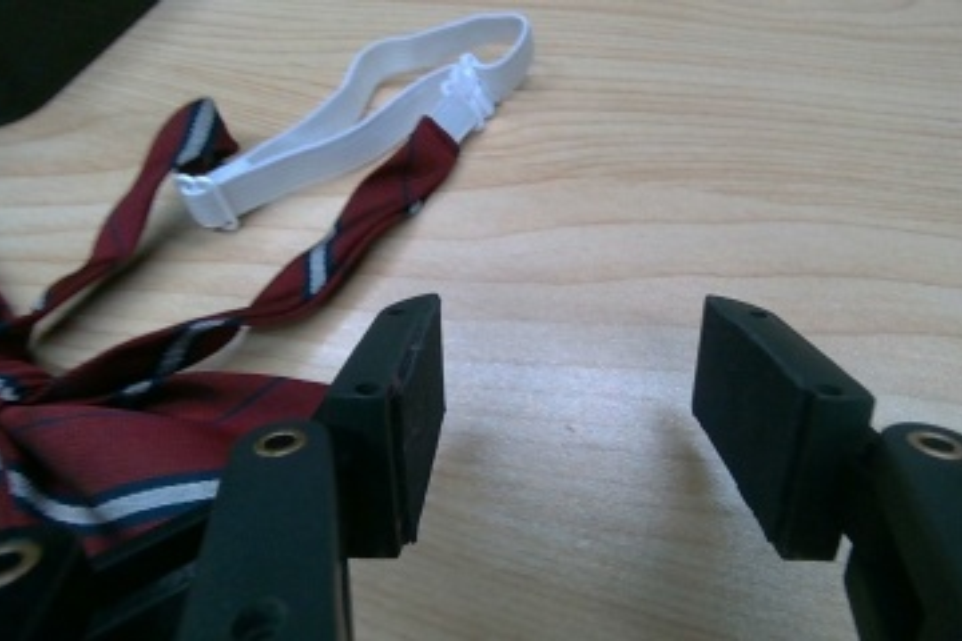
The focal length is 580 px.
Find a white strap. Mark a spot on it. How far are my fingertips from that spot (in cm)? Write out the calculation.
Where the fingertips would meet: pixel (568, 354), depth ≈ 11.2 cm
White strap: pixel (332, 140), depth ≈ 14.6 cm
Ahead = object depth − fingertip depth = 14.6 − 11.2 = 3.4 cm
Right of the fingertips ≈ -5.7 cm
Down from the fingertips ≈ -5.2 cm
Straight-line distance = √(ahead² + right² + down²) = √(3.4² + (-5.7)² + (-5.2)²) = 8.4 cm
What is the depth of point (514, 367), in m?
0.12
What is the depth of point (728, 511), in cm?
10.7
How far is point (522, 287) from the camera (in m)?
0.13
